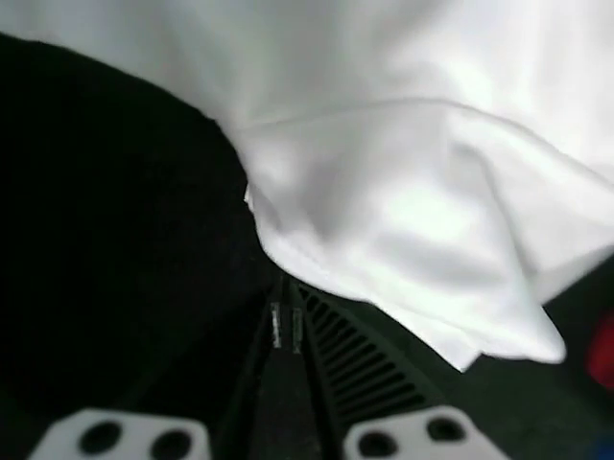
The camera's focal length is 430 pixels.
> Estimate how far from the lens the spot at column 589, row 144 is. [cm] Round it.
14
> Estimate how far from the lens the spot at column 413, row 399 is. [cm] Round it.
9
> Estimate how far from the lens the spot at column 245, row 131 is. [cm] Round it.
15
> Estimate how far from the lens the spot at column 424, row 424 is. [cm] Round it.
8
> Estimate how far from the lens the spot at column 148, row 430 is. [cm] Round it.
8
